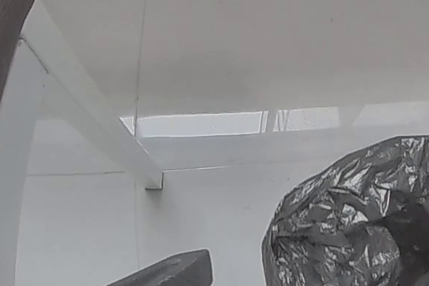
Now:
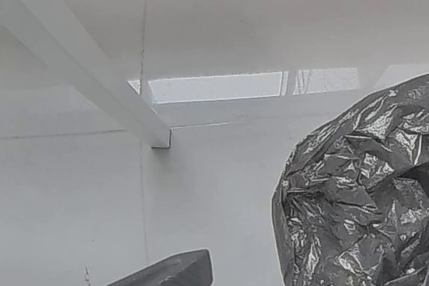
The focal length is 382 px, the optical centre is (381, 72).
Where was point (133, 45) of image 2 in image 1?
[129, 92]
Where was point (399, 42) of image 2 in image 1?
[373, 92]
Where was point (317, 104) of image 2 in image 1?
[297, 144]
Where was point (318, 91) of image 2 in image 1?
[298, 128]
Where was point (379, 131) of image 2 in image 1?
[356, 187]
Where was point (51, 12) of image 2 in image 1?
[79, 81]
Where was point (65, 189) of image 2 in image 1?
[64, 225]
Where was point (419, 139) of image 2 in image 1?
[388, 193]
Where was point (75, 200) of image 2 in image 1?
[74, 235]
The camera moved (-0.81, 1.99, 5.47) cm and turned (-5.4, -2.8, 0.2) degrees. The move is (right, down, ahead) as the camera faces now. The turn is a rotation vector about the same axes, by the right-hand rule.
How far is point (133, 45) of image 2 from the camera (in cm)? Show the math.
In image 1: (129, 92)
Lens distortion: too large to triangulate
Depth ~ 47.1 cm
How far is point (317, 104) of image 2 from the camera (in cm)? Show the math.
In image 1: (297, 144)
Lens distortion: small
Corrected for the turn = (297, 144) rotated by (5.4, 2.8, -0.2) degrees = (318, 107)
Disparity in y = 107 - 104 = 3 px, too small to triangulate
Depth ~ 51.9 cm
